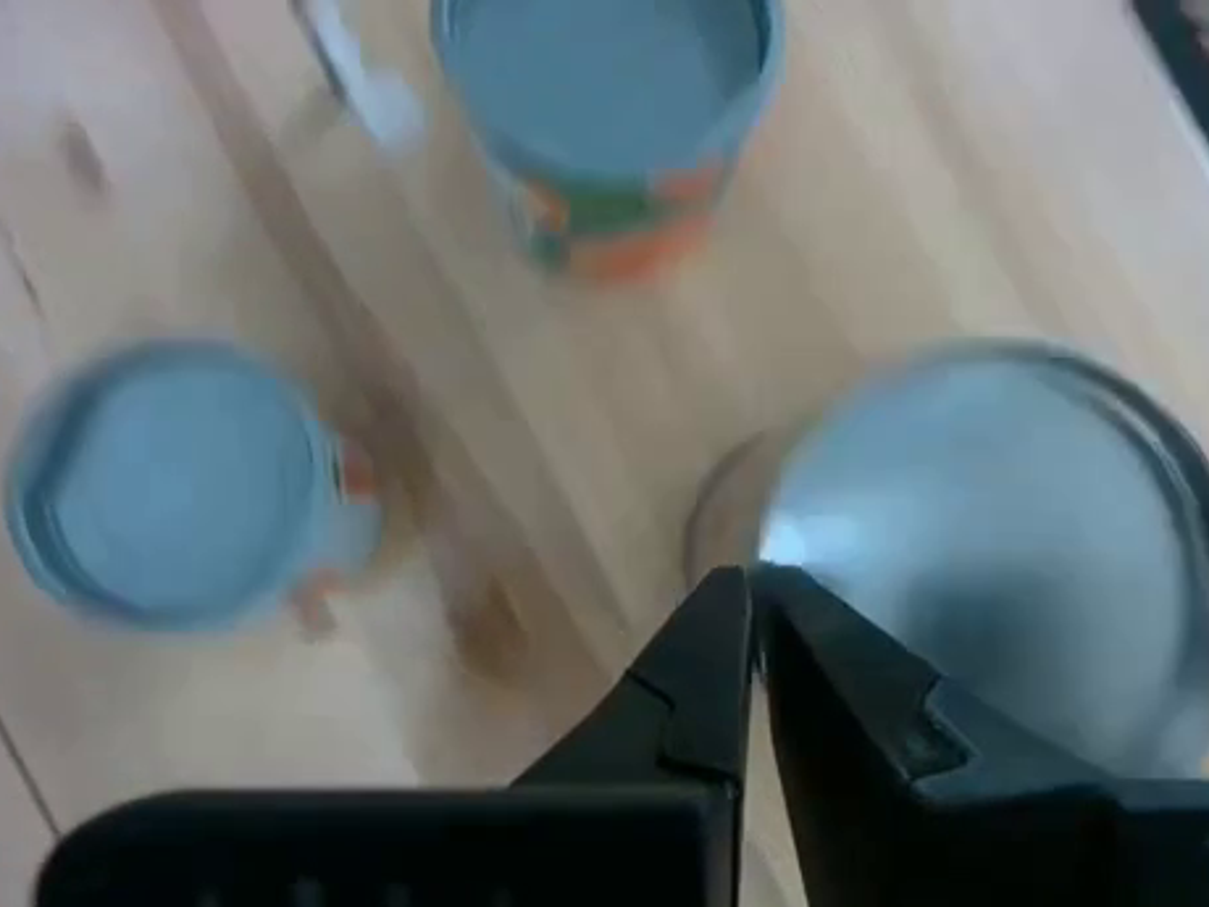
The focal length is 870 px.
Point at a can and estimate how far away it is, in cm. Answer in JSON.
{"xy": [190, 490], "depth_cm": 18.8}
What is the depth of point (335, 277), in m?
0.24
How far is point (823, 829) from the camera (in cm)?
7.9
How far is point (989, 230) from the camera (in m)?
0.22
